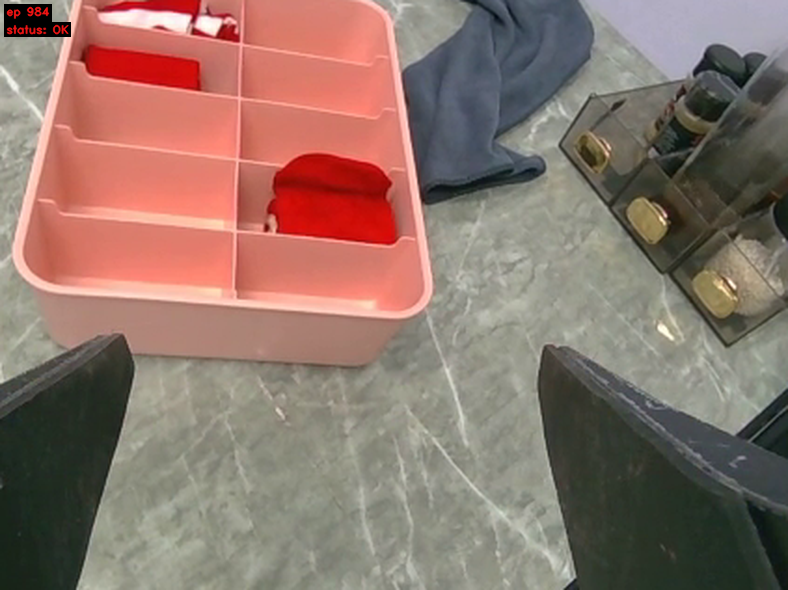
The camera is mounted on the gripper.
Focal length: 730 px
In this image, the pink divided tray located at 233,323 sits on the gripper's left.
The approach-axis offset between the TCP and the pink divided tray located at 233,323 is 16.2 cm.
